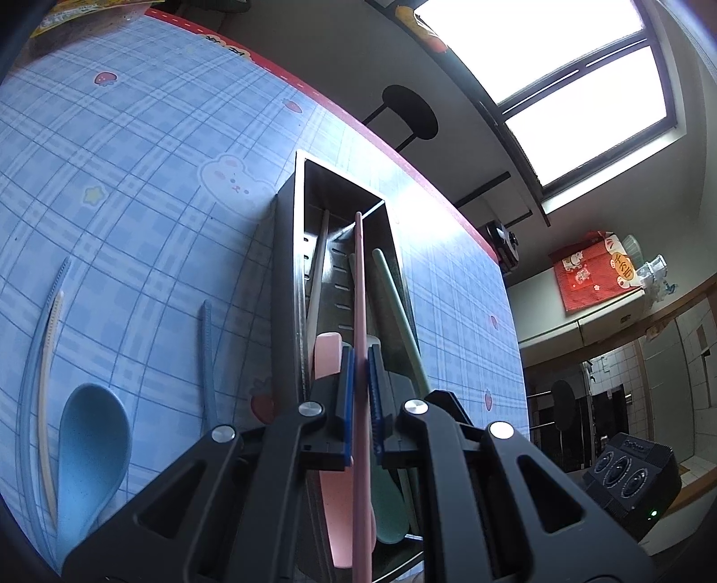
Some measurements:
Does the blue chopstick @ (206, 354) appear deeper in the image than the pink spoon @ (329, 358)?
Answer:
no
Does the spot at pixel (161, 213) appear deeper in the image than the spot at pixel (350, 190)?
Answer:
no
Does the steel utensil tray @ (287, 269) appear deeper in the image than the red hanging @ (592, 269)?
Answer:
no
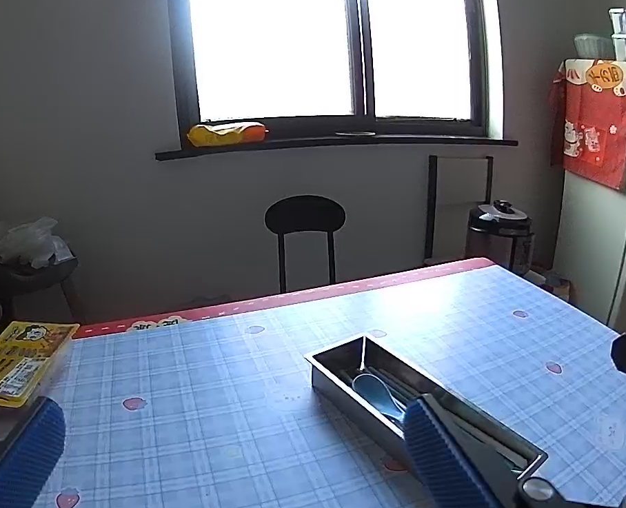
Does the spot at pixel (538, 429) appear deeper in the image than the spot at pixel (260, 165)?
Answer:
no
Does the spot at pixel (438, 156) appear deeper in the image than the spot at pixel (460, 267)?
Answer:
yes
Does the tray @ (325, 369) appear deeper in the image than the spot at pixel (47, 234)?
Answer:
no
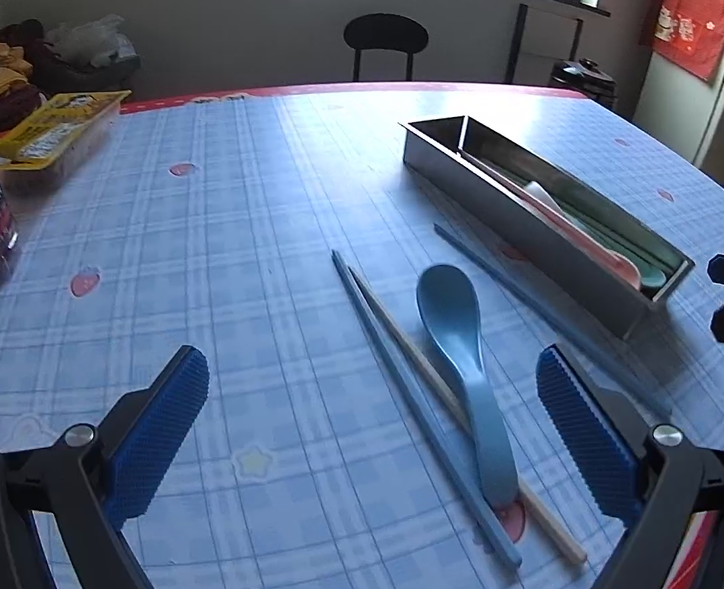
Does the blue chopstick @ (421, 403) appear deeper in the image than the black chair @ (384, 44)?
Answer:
no
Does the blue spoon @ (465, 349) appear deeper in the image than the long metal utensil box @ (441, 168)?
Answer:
no
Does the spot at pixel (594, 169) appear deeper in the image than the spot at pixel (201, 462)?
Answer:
yes
